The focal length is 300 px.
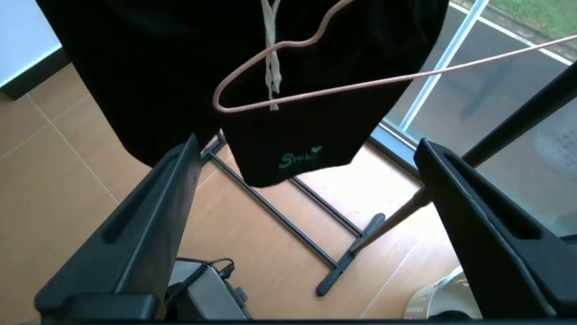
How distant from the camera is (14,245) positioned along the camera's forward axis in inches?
47.58

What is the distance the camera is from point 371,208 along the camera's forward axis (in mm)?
1243

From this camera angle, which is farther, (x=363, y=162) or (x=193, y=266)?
(x=363, y=162)

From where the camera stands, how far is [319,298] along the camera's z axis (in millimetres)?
1108

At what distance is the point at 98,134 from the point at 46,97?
1.310 ft

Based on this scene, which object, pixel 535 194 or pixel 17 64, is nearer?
pixel 535 194

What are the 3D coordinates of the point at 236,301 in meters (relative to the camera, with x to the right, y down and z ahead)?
(-0.162, 0.429, 0.902)

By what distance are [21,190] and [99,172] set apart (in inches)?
13.92

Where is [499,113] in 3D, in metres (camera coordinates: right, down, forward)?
(0.633, -0.148, 0.883)

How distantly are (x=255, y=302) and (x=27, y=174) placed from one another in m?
1.200

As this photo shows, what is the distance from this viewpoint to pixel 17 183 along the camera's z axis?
1.314 m

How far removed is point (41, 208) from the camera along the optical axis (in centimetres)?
126.7

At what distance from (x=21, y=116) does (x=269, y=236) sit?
1400mm

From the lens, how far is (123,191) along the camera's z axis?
1291mm

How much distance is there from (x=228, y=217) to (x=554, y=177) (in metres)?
1.137

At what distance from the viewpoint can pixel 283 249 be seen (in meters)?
1.179

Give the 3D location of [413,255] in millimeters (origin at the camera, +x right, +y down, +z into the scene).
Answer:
(495, 368, 1167)

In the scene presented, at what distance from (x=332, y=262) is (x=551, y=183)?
76.8 centimetres

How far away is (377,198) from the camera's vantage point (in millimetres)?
1258

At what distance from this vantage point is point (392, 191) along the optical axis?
4.166 ft
